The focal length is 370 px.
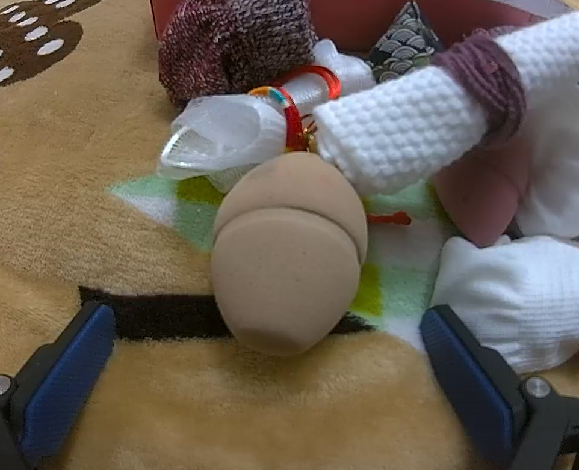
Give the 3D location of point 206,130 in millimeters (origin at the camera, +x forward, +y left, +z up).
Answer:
(104, 25, 31)

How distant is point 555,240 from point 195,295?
119mm

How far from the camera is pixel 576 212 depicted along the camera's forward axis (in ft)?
0.318

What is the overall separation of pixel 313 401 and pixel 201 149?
3.05 inches

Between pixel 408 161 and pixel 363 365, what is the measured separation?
0.057 meters

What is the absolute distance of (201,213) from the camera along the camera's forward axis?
118mm

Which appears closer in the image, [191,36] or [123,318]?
[123,318]

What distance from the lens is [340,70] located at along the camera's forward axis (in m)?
0.119

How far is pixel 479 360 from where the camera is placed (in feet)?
0.263

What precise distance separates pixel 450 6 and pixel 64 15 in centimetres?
26.3

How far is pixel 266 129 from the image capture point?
105mm

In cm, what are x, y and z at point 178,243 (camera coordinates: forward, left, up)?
(11.2, 3.5, -0.3)

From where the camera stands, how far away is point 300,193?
0.084 meters

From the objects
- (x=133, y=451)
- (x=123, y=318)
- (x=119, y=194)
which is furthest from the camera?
(x=119, y=194)

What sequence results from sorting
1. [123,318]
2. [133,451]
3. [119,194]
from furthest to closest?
[119,194] > [123,318] > [133,451]

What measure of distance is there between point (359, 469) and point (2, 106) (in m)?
0.224

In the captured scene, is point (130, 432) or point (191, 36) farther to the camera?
point (191, 36)

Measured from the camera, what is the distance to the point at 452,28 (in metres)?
0.150

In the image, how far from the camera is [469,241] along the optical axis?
0.116 m

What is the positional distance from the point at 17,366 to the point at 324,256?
0.095 meters

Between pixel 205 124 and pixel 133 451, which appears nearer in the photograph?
pixel 133 451

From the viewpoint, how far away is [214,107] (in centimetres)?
10.5

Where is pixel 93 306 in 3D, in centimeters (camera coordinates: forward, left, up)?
(9.2, 5.4, -2.1)
